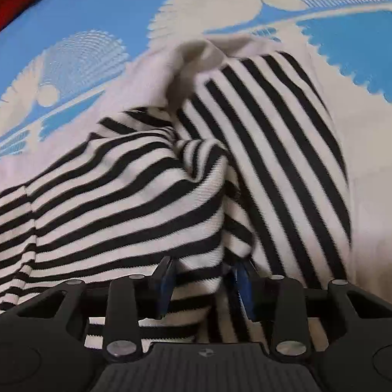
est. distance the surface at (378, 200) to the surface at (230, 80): 0.153 m.
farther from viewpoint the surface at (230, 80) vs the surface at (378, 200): The surface at (230, 80).
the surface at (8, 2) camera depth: 0.444 m.
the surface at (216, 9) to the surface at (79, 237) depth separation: 0.107 m.
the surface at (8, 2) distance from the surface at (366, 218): 0.780 m.
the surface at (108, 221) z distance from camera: 0.177 m.
